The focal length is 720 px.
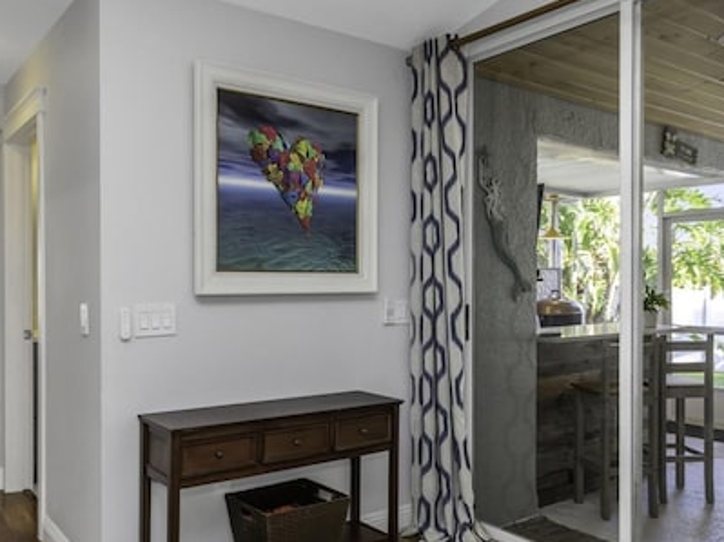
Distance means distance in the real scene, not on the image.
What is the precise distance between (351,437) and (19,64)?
2647 millimetres

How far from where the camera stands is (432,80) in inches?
136

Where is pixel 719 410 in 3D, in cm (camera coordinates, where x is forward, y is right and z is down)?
(261, 127, 50)

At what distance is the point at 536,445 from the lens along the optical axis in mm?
3225

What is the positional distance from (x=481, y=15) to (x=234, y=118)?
1.26m

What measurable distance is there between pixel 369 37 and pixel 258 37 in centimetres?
60

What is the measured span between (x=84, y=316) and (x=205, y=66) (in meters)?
1.12

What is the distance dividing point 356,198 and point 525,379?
114 centimetres

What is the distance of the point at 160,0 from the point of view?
283 cm

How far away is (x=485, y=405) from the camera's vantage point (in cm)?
346

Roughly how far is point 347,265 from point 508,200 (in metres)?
0.80

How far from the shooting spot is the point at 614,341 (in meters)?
2.89

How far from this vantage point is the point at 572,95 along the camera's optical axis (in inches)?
122

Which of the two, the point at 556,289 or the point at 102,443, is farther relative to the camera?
the point at 556,289

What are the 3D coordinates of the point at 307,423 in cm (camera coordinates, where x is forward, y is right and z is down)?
(282, -22, 61)

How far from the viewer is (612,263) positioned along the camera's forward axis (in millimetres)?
2928

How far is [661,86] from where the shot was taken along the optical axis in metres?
2.79

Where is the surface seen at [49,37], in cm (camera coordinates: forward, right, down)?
(329, -145, -108)

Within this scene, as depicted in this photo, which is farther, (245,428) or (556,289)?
(556,289)

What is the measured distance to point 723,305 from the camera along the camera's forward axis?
8.49 ft
